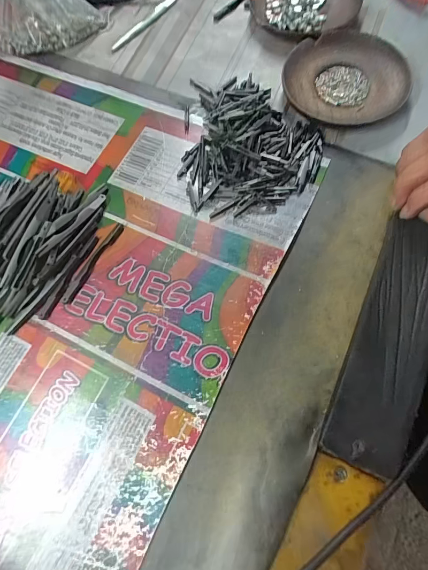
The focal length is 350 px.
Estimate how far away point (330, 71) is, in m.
0.32
